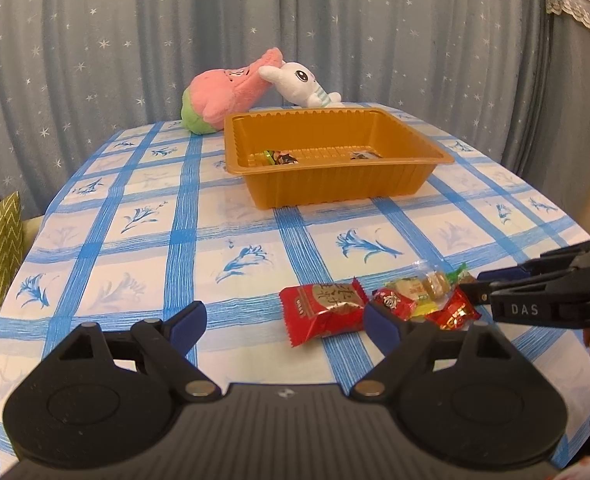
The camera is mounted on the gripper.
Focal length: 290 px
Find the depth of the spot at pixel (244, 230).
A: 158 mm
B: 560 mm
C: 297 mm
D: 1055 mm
C
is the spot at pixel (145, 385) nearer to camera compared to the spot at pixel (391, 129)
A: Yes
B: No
A
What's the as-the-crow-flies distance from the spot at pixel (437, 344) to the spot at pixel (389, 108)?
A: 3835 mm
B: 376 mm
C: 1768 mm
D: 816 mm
D
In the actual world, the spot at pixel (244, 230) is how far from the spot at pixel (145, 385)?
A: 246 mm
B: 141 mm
A
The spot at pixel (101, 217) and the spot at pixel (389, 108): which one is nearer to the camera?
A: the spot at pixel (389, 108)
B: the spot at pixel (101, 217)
B
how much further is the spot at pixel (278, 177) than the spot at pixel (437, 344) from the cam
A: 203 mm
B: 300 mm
A
